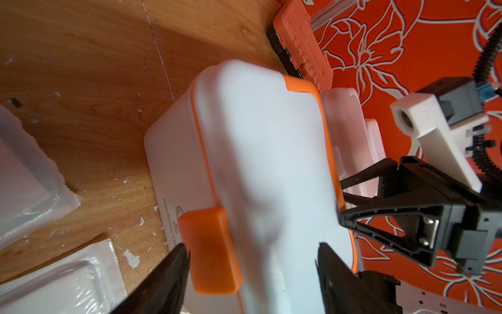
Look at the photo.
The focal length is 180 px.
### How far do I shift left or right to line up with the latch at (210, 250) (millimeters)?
Best guess: 26 millimeters left.

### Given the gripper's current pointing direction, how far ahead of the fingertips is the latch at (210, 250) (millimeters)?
6 millimeters from the fingertips.

